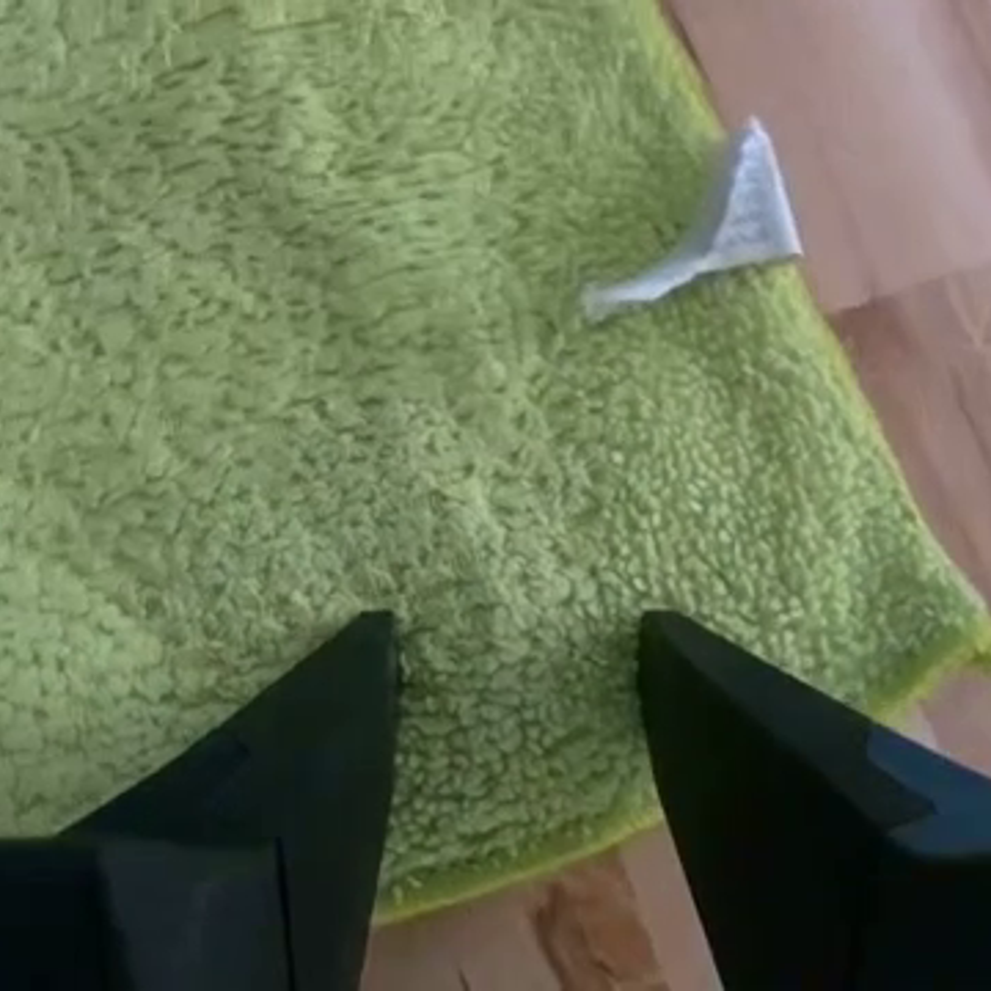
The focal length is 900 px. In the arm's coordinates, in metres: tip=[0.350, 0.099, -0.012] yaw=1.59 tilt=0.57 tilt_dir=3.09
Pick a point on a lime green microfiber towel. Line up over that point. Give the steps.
Lime green microfiber towel: at (111, 381)
Spot straight below the gripper: (516, 652)
Offset right in the image ≈ -0.051 m
Offset up in the image ≈ 0.033 m
Image right, in the arm's axes = (cos(yaw), sin(yaw)) = (cos(1.59), sin(1.59)) = (-0.019, 1.000)
Image up, in the arm's axes = (-sin(yaw), cos(yaw)) = (-1.000, -0.019)
Move = offset right × image right + offset up × image up = -0.051 × (-0.019, 1.000) + 0.033 × (-1.000, -0.019) = (-0.032, -0.052) m
New position = tip + move = (0.350, 0.099) + (-0.032, -0.052) = (0.318, 0.047) m
Length of the move = √((-0.032)² + (-0.052)²) = 0.061 m
Already lined up (within 0.02 m)? 0.061 ≥ 0.02, so no
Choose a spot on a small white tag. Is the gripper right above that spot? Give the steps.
Small white tag: at (741, 232)
Spot straight below the gripper: (516, 652)
Offset right in the image ≈ 0.031 m
Offset up in the image ≈ 0.056 m
Image right, in the arm's axes = (cos(yaw), sin(yaw)) = (cos(1.59), sin(1.59)) = (-0.019, 1.000)
Image up, in the arm's axes = (-sin(yaw), cos(yaw)) = (-1.000, -0.019)
Move = offset right × image right + offset up × image up = 0.031 × (-0.019, 1.000) + 0.056 × (-1.000, -0.019) = (-0.057, 0.030) m
New position = tip + move = (0.350, 0.099) + (-0.057, 0.030) = (0.293, 0.129) m
Length of the move = √((-0.057)² + 0.030²) = 0.064 m
Lined up (within 0.02 m)? 0.064 ≥ 0.02, so no
